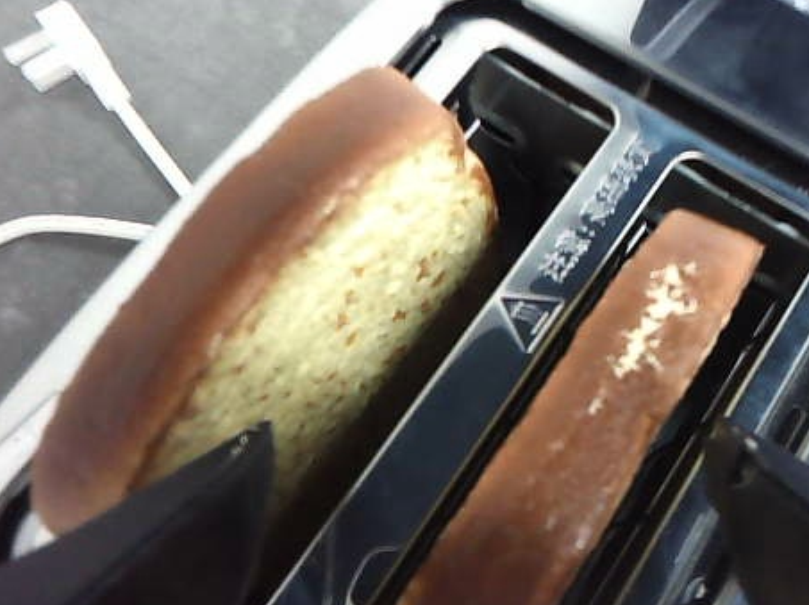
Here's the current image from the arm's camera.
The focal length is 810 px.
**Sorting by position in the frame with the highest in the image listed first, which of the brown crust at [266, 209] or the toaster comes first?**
the toaster

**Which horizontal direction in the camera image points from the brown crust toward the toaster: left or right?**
right

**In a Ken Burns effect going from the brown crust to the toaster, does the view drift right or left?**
right

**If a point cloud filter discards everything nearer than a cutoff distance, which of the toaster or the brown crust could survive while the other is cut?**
the toaster

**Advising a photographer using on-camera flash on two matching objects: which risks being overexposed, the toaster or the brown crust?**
the brown crust

